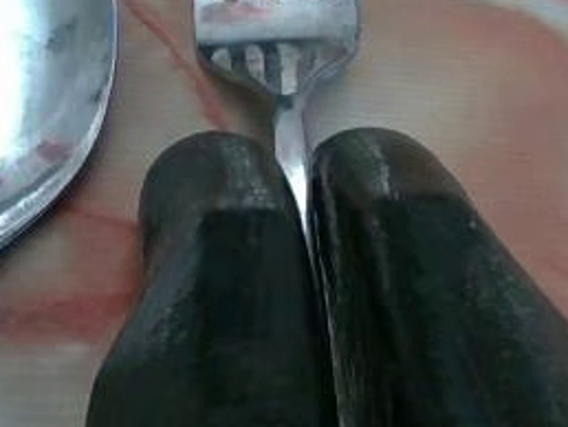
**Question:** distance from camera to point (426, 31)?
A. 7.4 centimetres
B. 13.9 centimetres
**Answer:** B

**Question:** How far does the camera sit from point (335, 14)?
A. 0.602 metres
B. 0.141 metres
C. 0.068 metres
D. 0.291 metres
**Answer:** B

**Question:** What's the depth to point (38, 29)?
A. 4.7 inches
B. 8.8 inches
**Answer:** A

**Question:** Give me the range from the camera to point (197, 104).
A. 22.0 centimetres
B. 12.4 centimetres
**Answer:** B

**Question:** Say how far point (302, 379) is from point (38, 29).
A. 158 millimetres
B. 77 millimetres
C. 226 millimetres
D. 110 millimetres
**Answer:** B

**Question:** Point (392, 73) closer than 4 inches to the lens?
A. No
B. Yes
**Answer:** A

